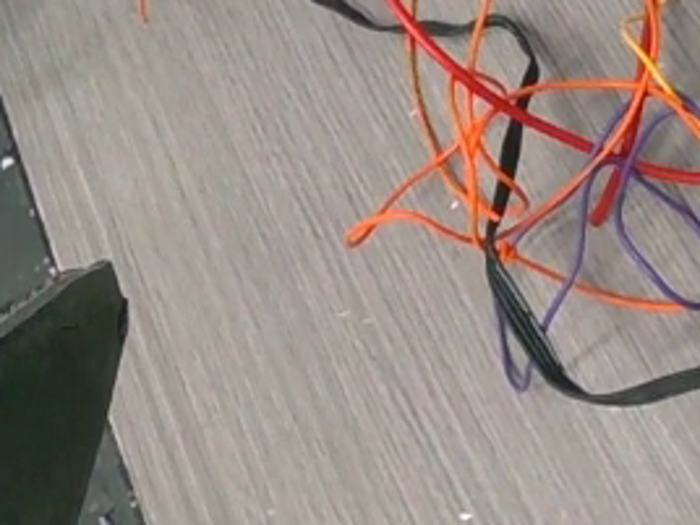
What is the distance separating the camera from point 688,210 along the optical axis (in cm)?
30.6

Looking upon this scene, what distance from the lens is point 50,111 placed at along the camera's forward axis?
48.0cm

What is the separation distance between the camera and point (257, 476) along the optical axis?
0.400 metres

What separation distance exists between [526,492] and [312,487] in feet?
0.267

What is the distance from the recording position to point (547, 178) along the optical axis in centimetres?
33.5

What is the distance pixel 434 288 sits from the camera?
35.8 cm

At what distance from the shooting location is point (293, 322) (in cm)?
39.4

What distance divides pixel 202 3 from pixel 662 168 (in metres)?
0.202

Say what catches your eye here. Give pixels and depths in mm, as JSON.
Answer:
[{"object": "knot", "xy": [565, 173], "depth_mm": 331}]

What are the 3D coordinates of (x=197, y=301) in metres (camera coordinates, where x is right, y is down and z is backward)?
(-0.055, 0.014, -0.422)

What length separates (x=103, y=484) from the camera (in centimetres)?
44.7

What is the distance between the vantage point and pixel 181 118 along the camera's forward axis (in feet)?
1.419

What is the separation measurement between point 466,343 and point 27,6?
0.865 ft

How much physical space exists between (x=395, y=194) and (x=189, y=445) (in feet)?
0.431

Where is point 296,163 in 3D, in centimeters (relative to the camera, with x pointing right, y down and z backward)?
(-1.8, -3.5, -39.6)

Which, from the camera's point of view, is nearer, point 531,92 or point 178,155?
point 531,92
